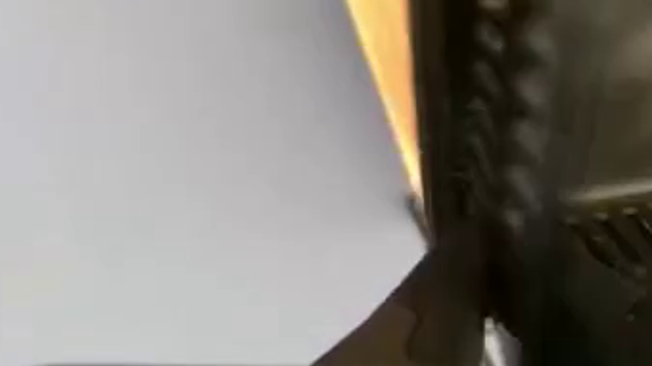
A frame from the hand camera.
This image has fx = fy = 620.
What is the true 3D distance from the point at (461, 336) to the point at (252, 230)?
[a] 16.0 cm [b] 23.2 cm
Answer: [a] 16.0 cm
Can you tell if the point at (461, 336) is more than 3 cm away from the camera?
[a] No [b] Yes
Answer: [b] Yes
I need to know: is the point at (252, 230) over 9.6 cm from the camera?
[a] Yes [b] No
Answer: [a] Yes
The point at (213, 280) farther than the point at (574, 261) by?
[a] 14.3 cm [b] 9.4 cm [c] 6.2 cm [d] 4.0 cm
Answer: [a] 14.3 cm
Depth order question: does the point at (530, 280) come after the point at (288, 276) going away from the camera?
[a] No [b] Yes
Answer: [a] No
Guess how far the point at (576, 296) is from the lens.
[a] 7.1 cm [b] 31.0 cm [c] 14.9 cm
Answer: [a] 7.1 cm
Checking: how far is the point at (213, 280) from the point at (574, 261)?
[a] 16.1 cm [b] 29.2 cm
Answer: [a] 16.1 cm
